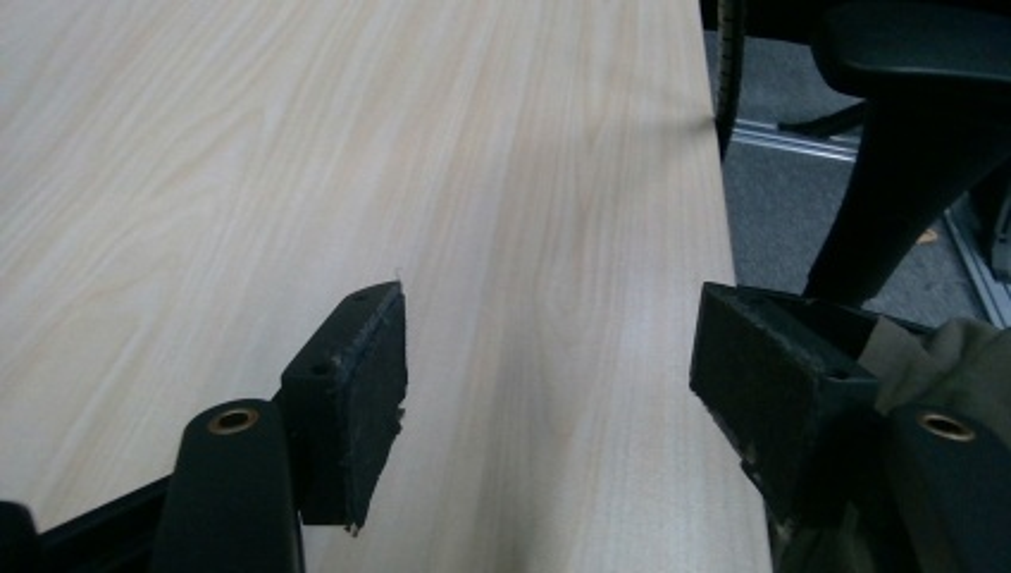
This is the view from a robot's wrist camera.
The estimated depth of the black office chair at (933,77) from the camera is 11.8 inches.
